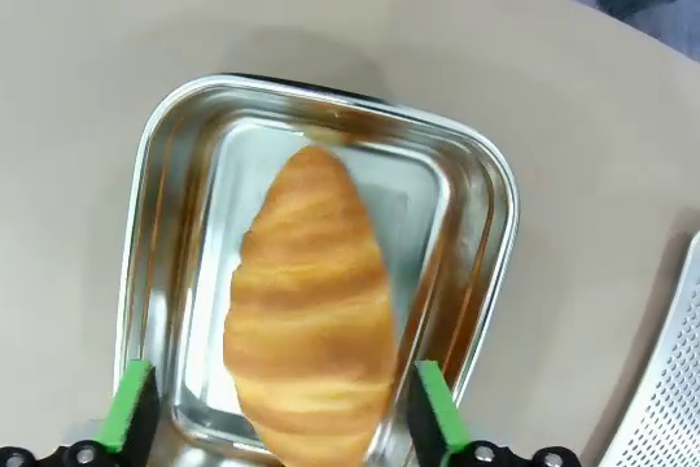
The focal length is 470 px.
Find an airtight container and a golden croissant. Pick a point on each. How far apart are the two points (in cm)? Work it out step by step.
Airtight container: pixel (149, 174), depth ≈ 15.5 cm
Golden croissant: pixel (311, 330), depth ≈ 16.4 cm
Offset across the image ≈ 7.8 cm
Depth offset = 16.4 - 15.5 = 0.9 cm
Total distance = √(offset across the image² + depth offset²) = √(7.8² + 0.9²) = 7.9 cm
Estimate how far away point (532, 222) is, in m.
0.194
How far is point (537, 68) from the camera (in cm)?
17.9
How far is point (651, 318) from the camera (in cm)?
19.7
